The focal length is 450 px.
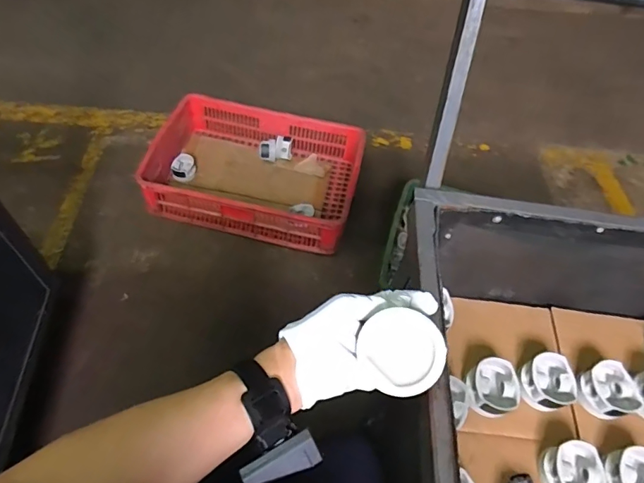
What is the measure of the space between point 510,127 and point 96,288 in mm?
1589

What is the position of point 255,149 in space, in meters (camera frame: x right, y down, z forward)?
(-0.227, -0.313, 1.509)

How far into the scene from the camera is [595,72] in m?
2.343

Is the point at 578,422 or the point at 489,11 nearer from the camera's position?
the point at 578,422

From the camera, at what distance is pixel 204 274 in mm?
1254

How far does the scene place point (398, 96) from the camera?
264.5 cm

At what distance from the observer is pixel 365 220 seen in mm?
1450

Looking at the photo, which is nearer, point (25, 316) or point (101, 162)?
point (25, 316)

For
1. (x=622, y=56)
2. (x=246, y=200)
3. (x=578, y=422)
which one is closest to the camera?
(x=578, y=422)

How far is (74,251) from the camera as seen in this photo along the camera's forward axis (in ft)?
3.917

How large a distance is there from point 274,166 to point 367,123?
448 millimetres

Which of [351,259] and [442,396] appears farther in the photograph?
[351,259]

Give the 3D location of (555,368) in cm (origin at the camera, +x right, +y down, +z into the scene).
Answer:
(35.7, 19.5, 70.3)

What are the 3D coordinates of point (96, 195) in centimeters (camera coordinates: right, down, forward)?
(-67.3, -13.7, 130.1)

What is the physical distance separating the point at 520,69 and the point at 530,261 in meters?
1.389

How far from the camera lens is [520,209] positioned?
615mm

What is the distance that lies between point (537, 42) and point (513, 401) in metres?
1.736

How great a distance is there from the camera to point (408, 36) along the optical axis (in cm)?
249.4

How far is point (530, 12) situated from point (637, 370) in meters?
1.714

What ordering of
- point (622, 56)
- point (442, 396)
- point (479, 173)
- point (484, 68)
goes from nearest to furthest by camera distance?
point (442, 396), point (479, 173), point (484, 68), point (622, 56)

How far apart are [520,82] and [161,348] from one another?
5.388ft

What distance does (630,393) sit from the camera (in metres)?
0.686

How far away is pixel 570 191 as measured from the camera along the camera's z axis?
1.659 meters
